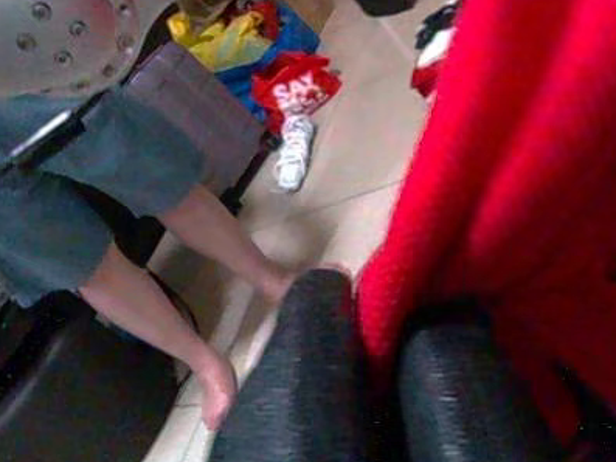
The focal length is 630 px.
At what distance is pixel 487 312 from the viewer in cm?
7.3

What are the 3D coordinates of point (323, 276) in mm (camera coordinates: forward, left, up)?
(79, -2, -6)

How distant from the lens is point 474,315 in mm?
72

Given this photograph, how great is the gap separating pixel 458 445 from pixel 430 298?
0.019 m

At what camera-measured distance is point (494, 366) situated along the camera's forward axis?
2.59 inches

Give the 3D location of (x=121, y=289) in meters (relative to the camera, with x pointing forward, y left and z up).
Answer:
(1.110, 0.331, -0.104)

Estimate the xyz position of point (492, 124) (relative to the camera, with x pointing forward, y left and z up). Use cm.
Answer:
(6.7, -2.0, 1.1)

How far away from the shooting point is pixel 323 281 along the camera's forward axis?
0.256ft

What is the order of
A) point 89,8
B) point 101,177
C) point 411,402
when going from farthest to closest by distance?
point 101,177, point 89,8, point 411,402

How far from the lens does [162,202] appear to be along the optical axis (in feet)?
3.358

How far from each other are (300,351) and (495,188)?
2.8 cm

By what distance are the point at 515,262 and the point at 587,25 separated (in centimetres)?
2.8

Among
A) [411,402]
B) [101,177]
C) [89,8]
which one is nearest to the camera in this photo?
[411,402]

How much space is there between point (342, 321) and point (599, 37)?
1.61 inches

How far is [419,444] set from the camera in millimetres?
64

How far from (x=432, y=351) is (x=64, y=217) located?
1.021 metres

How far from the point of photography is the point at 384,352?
7.1 centimetres

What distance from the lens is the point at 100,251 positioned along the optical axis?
1.047 meters

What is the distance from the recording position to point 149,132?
0.976 meters

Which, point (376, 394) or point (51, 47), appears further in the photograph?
point (51, 47)

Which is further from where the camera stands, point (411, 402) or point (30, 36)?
point (30, 36)

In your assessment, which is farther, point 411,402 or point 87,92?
point 87,92

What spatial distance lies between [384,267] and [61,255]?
1013mm
